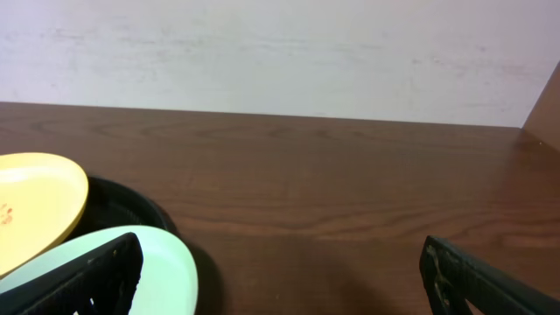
How far vertically does the plate at (166,294) sit from the gripper's forward line, in the gripper's own frame? No need to be exact. -> Down: 13 centimetres
Teleop check — nudging the hand 4 centimetres forward, would it still be short of the plate at (166,294)? Write 1 for yes and 0 for no. -> 1
Left or right of the claw is the plate at (166,294)? -> Left
